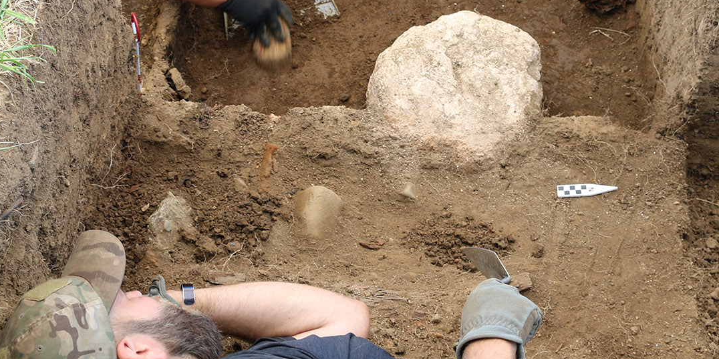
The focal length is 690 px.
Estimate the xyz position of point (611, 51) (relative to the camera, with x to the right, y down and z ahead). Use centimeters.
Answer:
(129, -66, 344)

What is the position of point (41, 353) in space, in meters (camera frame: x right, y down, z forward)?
(-0.75, 0.41, 1.69)

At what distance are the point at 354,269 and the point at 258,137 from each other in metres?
0.71

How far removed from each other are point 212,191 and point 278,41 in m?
1.01

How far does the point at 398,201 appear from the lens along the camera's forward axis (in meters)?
2.80

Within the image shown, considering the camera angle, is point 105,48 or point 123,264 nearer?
point 123,264

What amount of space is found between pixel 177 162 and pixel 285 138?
445mm

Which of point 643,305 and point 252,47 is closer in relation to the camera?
point 643,305

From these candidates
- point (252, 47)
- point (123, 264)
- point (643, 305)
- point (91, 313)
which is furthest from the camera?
point (252, 47)

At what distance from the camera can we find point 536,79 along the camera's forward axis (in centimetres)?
300

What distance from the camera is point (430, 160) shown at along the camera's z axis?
283 centimetres

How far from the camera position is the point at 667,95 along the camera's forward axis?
2.94 metres

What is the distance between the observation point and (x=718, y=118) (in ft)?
9.29

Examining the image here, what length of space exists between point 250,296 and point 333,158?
86 centimetres

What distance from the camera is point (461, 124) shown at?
9.29ft

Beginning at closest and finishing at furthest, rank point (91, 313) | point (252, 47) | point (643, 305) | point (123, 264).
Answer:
point (91, 313) → point (123, 264) → point (643, 305) → point (252, 47)

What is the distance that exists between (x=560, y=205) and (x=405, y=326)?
2.77ft

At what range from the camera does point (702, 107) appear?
9.13 feet

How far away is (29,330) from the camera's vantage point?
171 centimetres

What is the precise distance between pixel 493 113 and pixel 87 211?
1.61 m

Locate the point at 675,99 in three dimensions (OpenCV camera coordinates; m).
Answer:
(1.35, -0.34, 2.86)

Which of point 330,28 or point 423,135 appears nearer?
point 423,135

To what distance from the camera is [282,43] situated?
11.4ft
